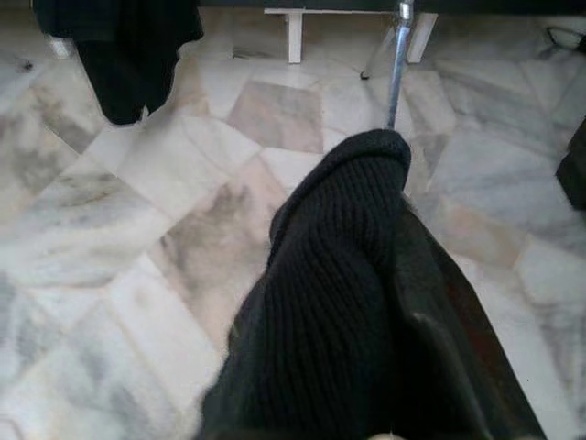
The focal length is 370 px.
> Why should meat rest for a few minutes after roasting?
Resting helps the meat keep more of its juices when it is cut.
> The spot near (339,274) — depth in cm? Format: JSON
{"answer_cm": 6}
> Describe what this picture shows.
A dark ribbed knit item is close to the camera above a pale, stone-patterned floor, with another dark piece of cloth hanging at the upper left and a thin metal rod near the top.
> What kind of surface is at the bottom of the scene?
A marble-look stone floor
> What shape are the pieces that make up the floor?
Irregular, straight-edged polygons
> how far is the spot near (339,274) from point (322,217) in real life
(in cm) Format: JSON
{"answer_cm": 1}
